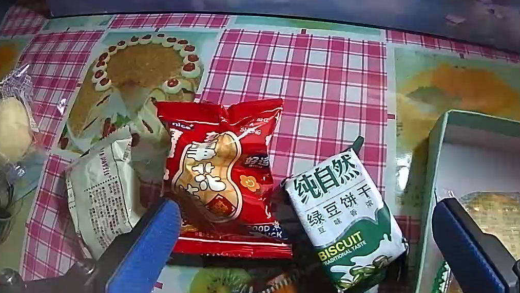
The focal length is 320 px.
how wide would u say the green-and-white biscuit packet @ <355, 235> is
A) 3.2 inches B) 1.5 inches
B

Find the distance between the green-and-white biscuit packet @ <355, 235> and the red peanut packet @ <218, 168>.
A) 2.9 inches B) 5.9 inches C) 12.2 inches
A

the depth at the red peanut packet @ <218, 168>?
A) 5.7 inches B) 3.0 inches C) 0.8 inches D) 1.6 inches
A

